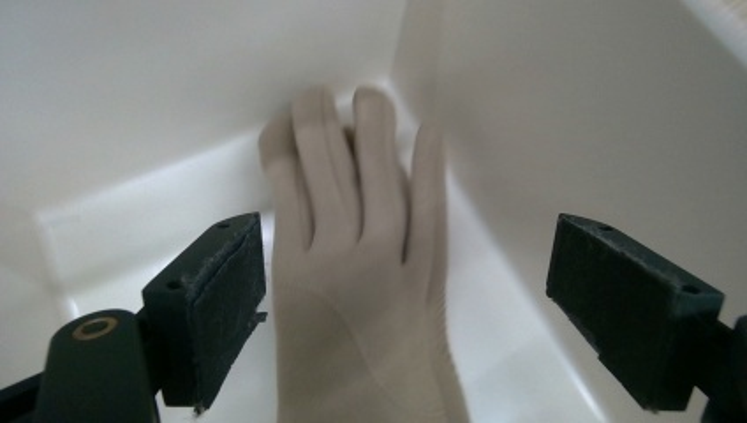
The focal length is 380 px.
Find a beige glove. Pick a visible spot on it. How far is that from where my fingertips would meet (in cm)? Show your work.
Where the fingertips would meet: pixel (406, 237), depth ~ 11.4 cm
Beige glove: pixel (358, 261), depth ~ 19.3 cm
Forward = object depth - fingertip depth = 19.3 - 11.4 = 7.9 cm
Right of the fingertips ~ -1.7 cm
Down from the fingertips ~ 1.8 cm
Distance = sqrt(forward**2 + right**2 + down**2) = sqrt(7.9**2 + (-1.7)**2 + 1.8**2) = 8.3 cm
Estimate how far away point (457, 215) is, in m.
0.218
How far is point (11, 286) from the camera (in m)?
0.173
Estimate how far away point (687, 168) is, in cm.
12.7
